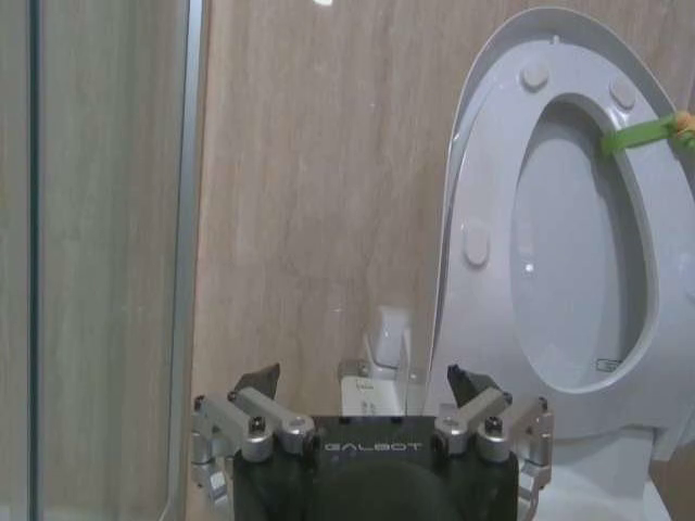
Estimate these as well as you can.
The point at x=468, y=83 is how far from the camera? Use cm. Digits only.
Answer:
47.7
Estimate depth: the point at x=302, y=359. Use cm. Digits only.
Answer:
76.7
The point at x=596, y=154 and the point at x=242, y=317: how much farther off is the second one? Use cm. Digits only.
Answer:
20.0
